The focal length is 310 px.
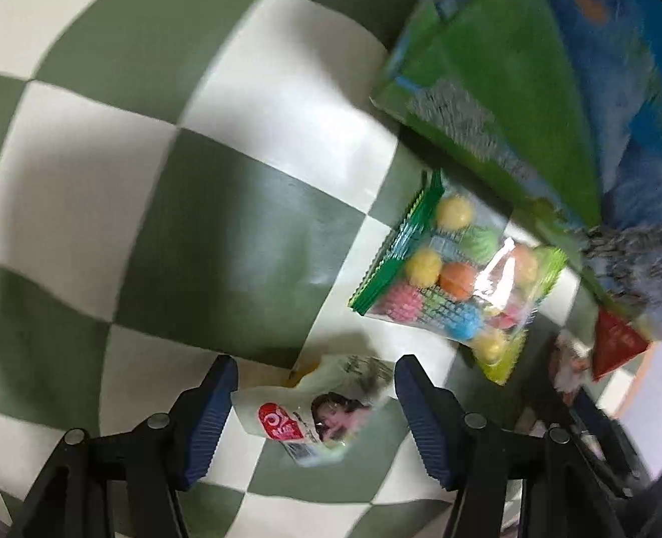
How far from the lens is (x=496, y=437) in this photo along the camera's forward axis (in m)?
0.07

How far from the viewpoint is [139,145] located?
0.305 ft

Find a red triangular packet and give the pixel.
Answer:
(619,345)

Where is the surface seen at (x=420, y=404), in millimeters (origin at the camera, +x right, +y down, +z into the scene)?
(29, 43, 88)

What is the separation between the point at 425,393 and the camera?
8.9cm

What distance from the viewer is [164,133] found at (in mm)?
96

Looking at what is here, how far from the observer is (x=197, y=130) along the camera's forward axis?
0.327 feet

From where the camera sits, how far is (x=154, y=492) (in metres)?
0.04

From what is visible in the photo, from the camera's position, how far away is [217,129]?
0.10m

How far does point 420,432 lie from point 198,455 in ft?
0.21

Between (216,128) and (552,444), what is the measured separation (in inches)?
5.96

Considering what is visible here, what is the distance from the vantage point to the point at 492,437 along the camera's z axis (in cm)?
6.5

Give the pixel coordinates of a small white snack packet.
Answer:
[312, 414]

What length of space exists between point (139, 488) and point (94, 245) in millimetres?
89

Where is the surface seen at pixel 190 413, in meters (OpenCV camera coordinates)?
(-0.040, 0.041, 0.075)
